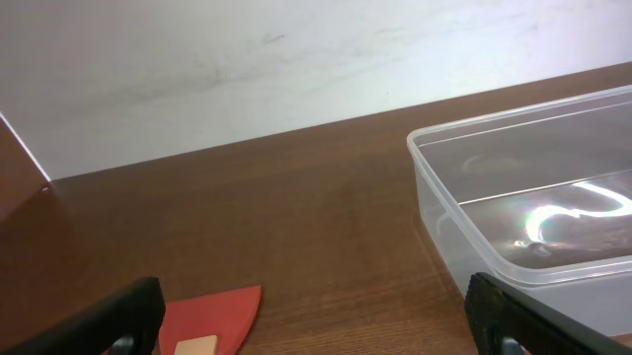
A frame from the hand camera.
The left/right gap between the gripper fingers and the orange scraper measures 9.6 cm to the left.
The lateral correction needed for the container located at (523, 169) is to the right.
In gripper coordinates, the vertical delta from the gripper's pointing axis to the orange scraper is 16.4 cm down.
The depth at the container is 33.6 cm.
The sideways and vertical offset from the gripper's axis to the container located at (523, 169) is 21.8 cm to the right and 6.7 cm down.
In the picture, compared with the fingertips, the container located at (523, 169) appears higher.
